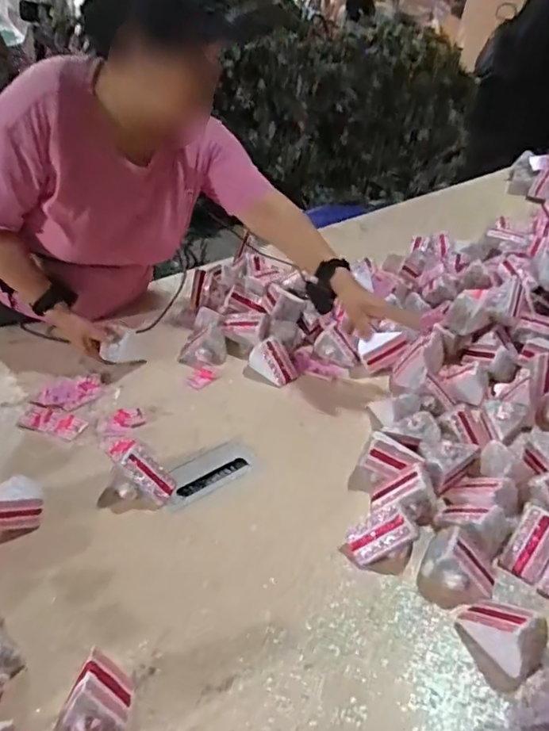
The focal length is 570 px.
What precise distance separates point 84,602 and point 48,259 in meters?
0.600

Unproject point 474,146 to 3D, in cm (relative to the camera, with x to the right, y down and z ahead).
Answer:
(72.5, -79.7, 207.7)

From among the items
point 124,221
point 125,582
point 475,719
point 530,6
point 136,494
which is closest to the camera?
point 475,719

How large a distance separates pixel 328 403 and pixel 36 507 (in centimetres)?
49.3

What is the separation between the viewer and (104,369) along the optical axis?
1.065 metres

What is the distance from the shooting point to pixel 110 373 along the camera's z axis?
1.056m

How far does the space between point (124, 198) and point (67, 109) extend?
0.510 ft

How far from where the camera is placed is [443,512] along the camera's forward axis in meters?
0.804

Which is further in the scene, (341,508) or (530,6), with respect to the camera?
(530,6)

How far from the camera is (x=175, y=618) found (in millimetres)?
691

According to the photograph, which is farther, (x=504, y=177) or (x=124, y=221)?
(x=504, y=177)

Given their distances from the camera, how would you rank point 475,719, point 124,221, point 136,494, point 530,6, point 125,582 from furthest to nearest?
point 530,6
point 124,221
point 136,494
point 125,582
point 475,719

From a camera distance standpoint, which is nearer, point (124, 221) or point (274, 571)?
point (274, 571)

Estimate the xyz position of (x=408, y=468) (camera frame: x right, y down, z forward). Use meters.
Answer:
(0.191, 0.146, 0.812)

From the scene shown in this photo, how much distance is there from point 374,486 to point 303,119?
2.330 meters

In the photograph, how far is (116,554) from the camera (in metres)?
0.758

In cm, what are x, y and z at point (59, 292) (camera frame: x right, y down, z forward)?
(-39.5, -13.5, 104.8)

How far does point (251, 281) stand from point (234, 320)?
0.129 meters

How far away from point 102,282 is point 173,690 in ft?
2.364

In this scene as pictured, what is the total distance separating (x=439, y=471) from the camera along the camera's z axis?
2.690 feet

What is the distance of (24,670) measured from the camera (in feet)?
2.095

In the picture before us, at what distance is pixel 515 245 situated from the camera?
1322mm

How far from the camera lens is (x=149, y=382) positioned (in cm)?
103.7
